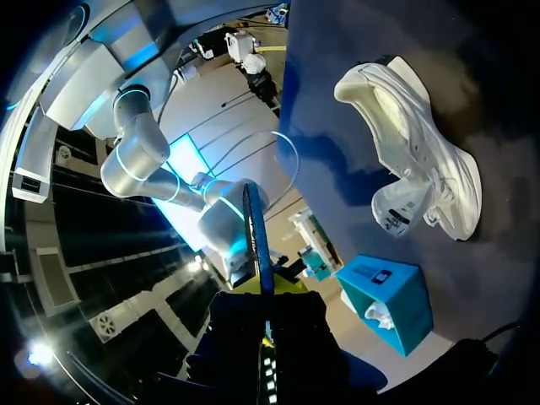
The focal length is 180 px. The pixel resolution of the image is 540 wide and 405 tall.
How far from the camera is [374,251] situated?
0.535m

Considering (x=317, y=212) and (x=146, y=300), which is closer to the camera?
(x=317, y=212)

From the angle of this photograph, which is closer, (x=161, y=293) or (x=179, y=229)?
(x=179, y=229)

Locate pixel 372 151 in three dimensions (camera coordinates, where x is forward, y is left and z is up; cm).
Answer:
(32.0, -22.1, 11.8)

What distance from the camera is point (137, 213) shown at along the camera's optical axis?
4.086m

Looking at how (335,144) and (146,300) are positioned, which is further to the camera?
(146,300)

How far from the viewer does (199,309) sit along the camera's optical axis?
424.5 centimetres

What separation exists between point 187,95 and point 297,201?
2246 millimetres

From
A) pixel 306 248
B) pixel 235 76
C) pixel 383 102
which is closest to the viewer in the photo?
pixel 383 102

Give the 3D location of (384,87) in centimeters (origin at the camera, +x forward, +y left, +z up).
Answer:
(13.0, -12.6, 13.0)

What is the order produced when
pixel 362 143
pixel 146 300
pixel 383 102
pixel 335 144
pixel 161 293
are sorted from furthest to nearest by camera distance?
1. pixel 161 293
2. pixel 146 300
3. pixel 335 144
4. pixel 362 143
5. pixel 383 102

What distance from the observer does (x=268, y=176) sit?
7.228ft

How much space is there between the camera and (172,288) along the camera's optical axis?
12.986ft

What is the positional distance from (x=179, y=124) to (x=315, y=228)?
227.5 centimetres

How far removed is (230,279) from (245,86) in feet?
8.803

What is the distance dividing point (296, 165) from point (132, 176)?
673mm

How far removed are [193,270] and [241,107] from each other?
4.500m

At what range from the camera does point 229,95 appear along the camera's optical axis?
215.8 centimetres

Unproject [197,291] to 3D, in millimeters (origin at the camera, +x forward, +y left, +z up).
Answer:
(4490, 2082, -2471)

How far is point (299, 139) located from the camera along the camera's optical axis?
2.003 ft

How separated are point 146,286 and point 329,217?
4.614m

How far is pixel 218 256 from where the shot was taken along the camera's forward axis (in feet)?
7.261

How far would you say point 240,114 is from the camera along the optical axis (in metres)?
2.191
